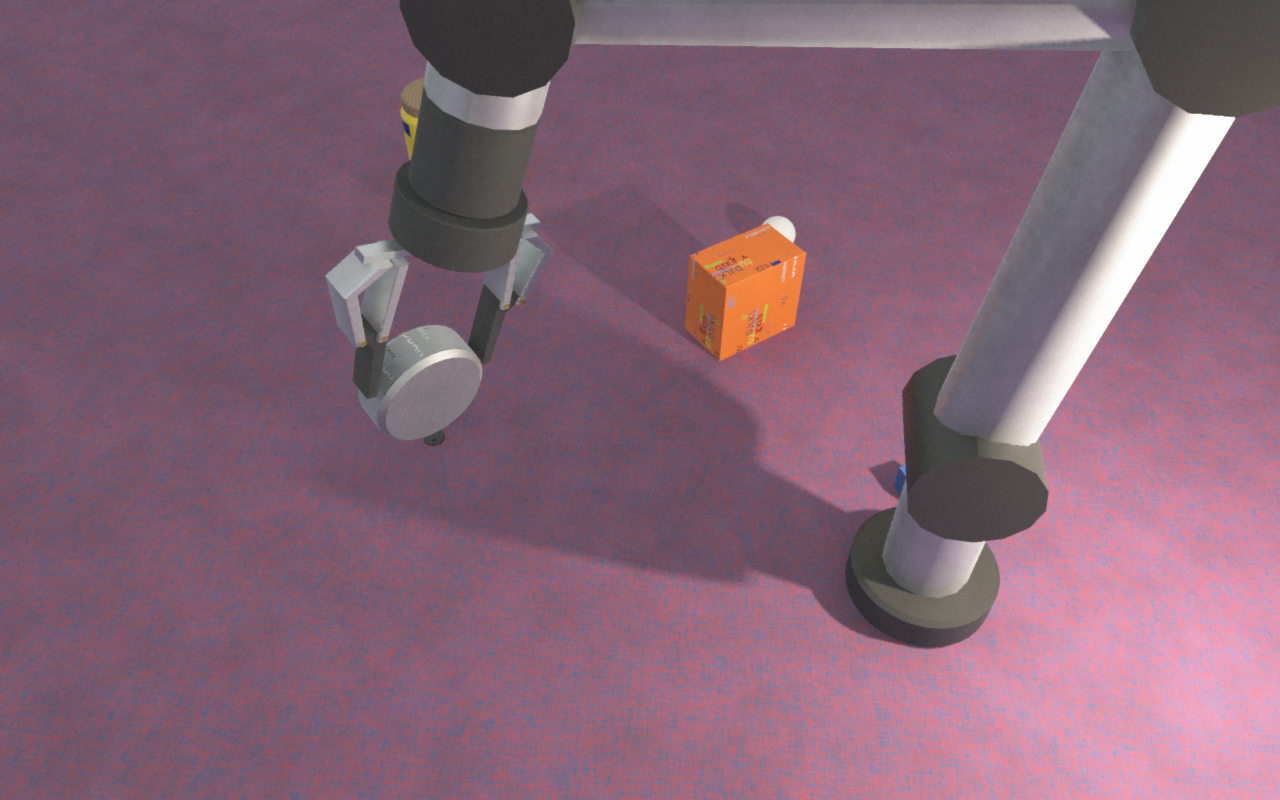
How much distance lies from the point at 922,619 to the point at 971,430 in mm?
182

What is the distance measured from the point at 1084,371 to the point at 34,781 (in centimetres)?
94.3

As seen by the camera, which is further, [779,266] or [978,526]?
[779,266]

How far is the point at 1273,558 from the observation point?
0.79 m

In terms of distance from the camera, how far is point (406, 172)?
575 mm

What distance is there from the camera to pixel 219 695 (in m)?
0.70

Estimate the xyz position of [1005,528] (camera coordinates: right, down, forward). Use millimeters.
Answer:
(240, 84, 631)

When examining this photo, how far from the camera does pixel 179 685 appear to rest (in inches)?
27.75

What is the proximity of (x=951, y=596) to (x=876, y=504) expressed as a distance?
12.3 centimetres

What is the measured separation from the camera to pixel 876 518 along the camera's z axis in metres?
0.77

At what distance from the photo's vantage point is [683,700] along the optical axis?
0.70 meters

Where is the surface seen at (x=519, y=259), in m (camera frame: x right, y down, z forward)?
(-0.084, -0.098, 0.670)

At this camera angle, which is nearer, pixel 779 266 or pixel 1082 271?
pixel 1082 271

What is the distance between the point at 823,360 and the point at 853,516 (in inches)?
7.57

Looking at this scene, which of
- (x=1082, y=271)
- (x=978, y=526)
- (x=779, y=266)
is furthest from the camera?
(x=779, y=266)

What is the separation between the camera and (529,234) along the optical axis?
0.64 meters

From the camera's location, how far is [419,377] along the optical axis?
64.9 centimetres
